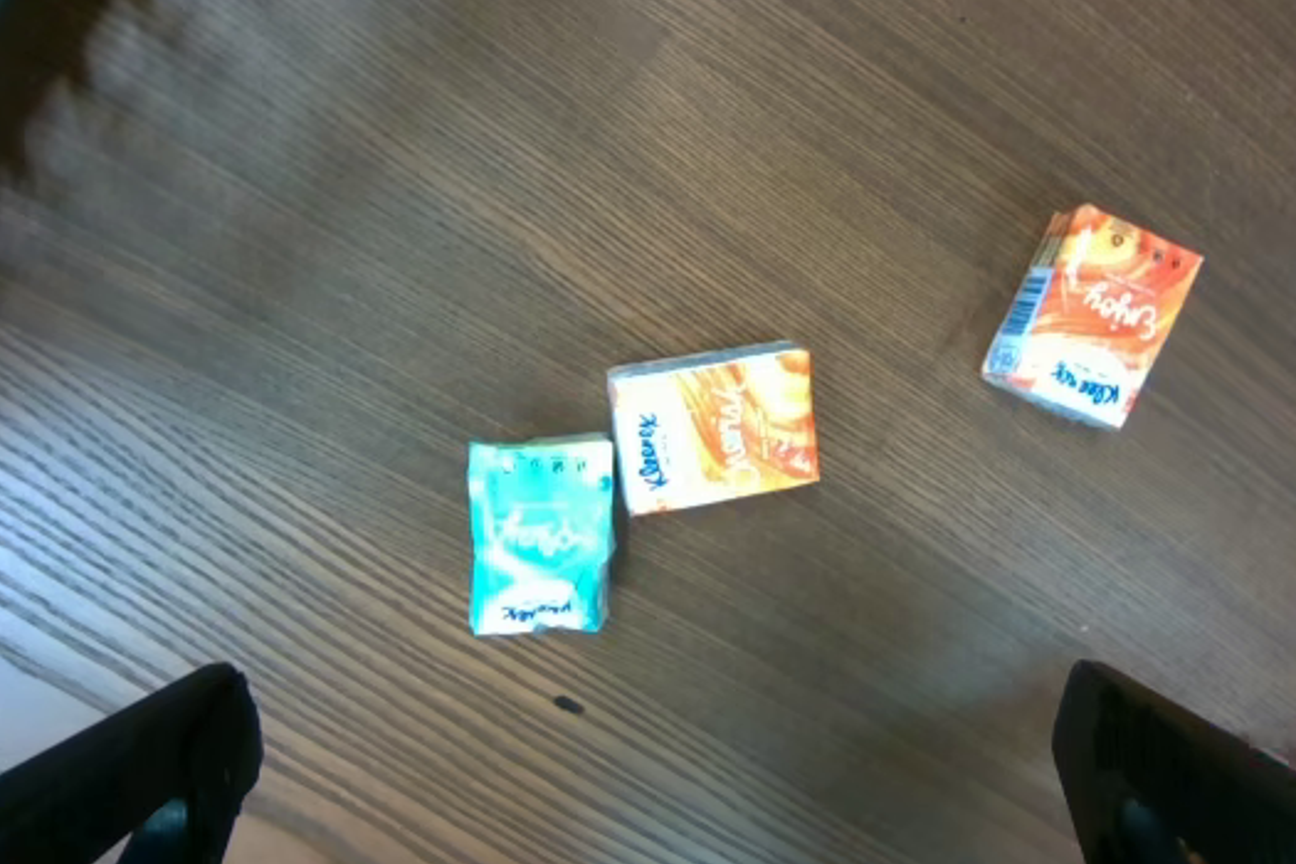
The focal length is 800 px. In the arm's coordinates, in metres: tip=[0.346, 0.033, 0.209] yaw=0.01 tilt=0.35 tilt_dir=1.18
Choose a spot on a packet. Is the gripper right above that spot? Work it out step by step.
Packet: pixel (544, 480)
Going straight down, the gripper lands at: (581, 448)
Offset right in the picture ≈ -0.013 m
Offset up in the picture ≈ -0.010 m
Picture right, in the arm's axes = (cos(yaw), sin(yaw)) = (cos(0.01), sin(0.01)) = (1.000, 0.010)
Picture up, in the arm's axes = (-sin(yaw), cos(yaw)) = (-0.010, 1.000)
Move = offset right * picture right + offset up * picture up = -0.013 * (1.000, 0.010) + (-0.010) * (-0.010, 1.000) = (-0.013, -0.010) m
New position = tip + move = (0.346, 0.033) + (-0.013, -0.010) = (0.333, 0.023) m
Length of the move = sqrt((-0.013)^2 + (-0.010)^2) = 0.016 m
Lined up (within 0.02 m)? 0.016 < 0.02, so yes
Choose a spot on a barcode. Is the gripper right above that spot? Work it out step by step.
Barcode: pixel (1033, 290)
Going straight down, the gripper lands at: (581, 448)
Offset right in the picture ≈ 0.177 m
Offset up in the picture ≈ 0.056 m
Picture right, in the arm's axes = (cos(yaw), sin(yaw)) = (cos(0.01), sin(0.01)) = (1.000, 0.010)
Picture up, in the arm's axes = (-sin(yaw), cos(yaw)) = (-0.010, 1.000)
Move = offset right * picture right + offset up * picture up = 0.177 * (1.000, 0.010) + 0.056 * (-0.010, 1.000) = (0.176, 0.058) m
New position = tip + move = (0.346, 0.033) + (0.176, 0.058) = (0.522, 0.091) m
Length of the move = sqrt(0.176^2 + 0.058^2) = 0.185 m
Lined up (within 0.02 m)? 0.185 >= 0.02, so no
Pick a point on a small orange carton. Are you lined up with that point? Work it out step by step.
Small orange carton: pixel (1097, 302)
Going straight down, the gripper lands at: (581, 448)
Offset right in the picture ≈ 0.193 m
Offset up in the picture ≈ 0.052 m
Picture right, in the arm's axes = (cos(yaw), sin(yaw)) = (cos(0.01), sin(0.01)) = (1.000, 0.010)
Picture up, in the arm's axes = (-sin(yaw), cos(yaw)) = (-0.010, 1.000)
Move = offset right * picture right + offset up * picture up = 0.193 * (1.000, 0.010) + 0.052 * (-0.010, 1.000) = (0.192, 0.054) m
New position = tip + move = (0.346, 0.033) + (0.192, 0.054) = (0.538, 0.087) m
Length of the move = sqrt(0.192^2 + 0.054^2) = 0.199 m
Lined up (within 0.02 m)? 0.199 >= 0.02, so no
